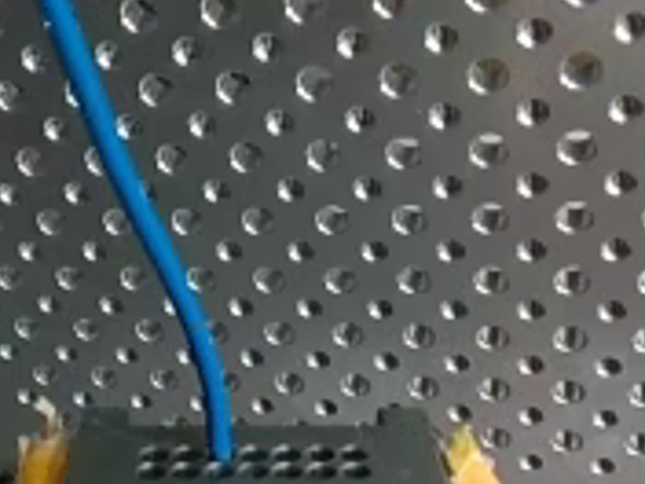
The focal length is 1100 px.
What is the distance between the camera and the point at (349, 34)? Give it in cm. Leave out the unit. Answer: 26.1
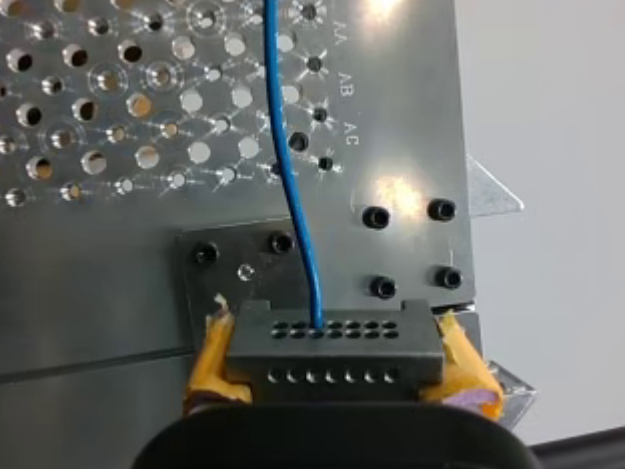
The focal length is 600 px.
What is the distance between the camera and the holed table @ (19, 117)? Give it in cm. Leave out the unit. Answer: 23.1
